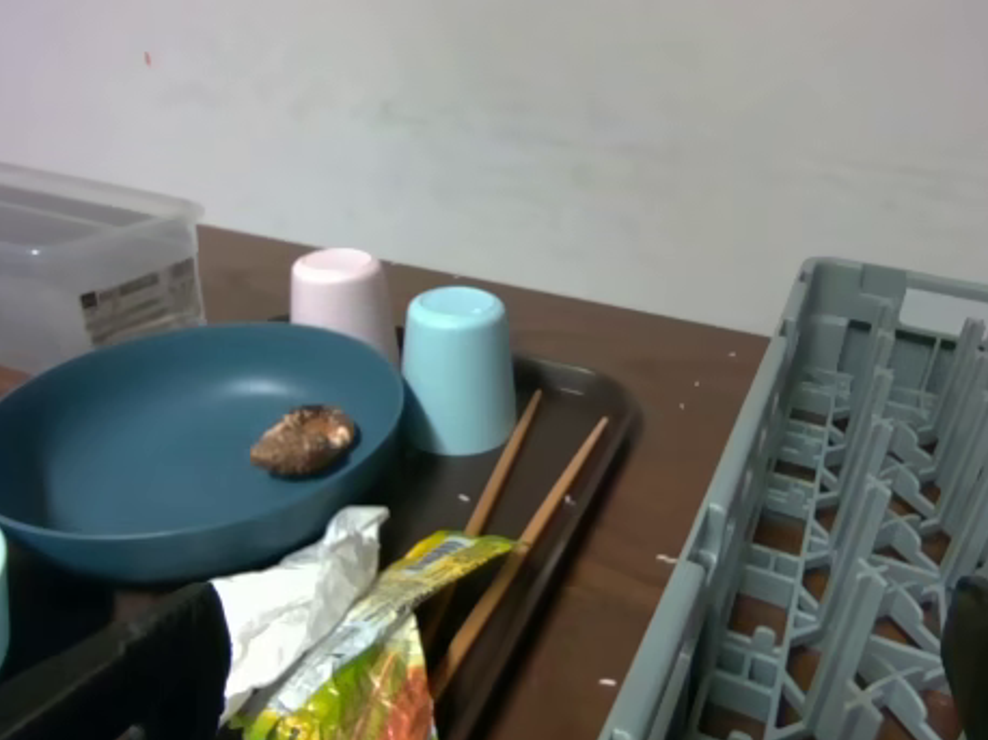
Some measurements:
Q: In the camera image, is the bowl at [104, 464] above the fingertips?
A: Yes.
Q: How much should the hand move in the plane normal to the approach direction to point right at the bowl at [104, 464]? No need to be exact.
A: 27 cm left and 12 cm down.
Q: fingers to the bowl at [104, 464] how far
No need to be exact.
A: Around 39 cm.
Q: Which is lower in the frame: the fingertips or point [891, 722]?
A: Point [891, 722].
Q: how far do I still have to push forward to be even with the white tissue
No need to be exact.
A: Around 13 cm.
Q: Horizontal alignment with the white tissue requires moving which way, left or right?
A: Left.
